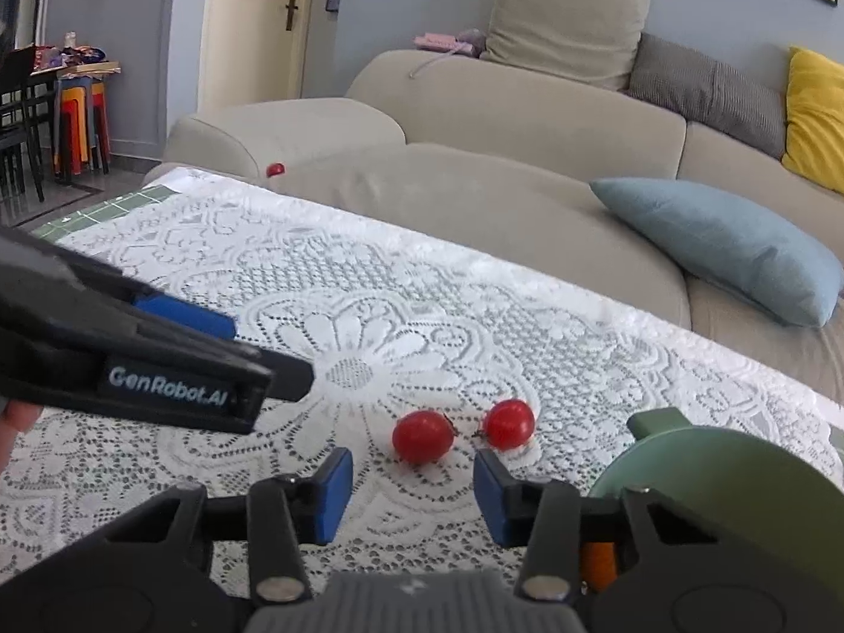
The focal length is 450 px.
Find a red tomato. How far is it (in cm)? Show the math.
Pixel: (422, 439)
Opposite edges: (393, 446), (453, 426)
Span in the image = √((453 − 393)² + (446 − 426)²) = 63 px
Physical span ≈ 3.5 cm
Distance from the camera = focal length × physical span ÷ span in the image = 450 × 3.5 ÷ 63 = 25.0 cm
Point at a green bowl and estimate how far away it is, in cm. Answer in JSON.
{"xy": [741, 482], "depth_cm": 17.7}
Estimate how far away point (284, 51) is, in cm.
239.4
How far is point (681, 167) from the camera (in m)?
0.96
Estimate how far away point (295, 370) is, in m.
0.17
